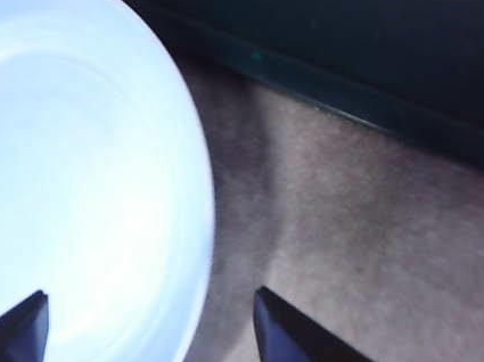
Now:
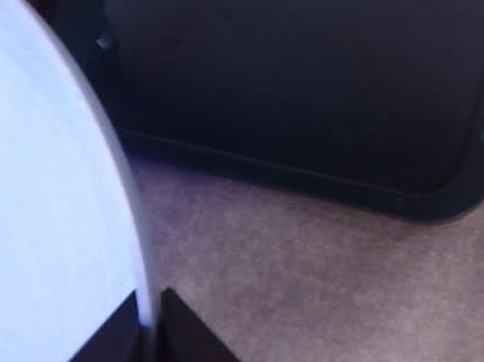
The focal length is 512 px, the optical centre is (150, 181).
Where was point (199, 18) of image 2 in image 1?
out of view
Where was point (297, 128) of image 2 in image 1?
[471, 50]
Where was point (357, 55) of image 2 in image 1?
out of view
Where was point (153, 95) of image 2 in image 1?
out of view
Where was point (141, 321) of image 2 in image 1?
on the gripper
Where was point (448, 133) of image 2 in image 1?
out of view
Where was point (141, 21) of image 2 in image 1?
out of view
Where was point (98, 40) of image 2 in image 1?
out of view
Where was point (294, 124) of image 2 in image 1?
[467, 44]
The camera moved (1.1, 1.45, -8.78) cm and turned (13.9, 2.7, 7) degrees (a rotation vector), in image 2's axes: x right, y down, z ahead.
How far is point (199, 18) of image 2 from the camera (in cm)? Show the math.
In image 1: out of view, so can't triangulate
Depth ≈ 28.0 cm
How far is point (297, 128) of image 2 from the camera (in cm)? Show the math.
In image 1: (471, 50)
Lens distortion: small
Without the rotation = (471, 50) rotated by (-13.9, -2.7, -7) degrees = (417, 145)
Parallax in x = 417 − 297 = 120 px
Pixels from centre = 417 − 150 = 267 px
Depth = (focal length × move right − pixels from centre × move ahead) ÷ parallax = (512 × 1.1 − 267 × (-8.78)) ÷ 120 = (563.2 − (-2344.26)) ÷ 120 = 2907.46 ÷ 120 = 24.2 cm
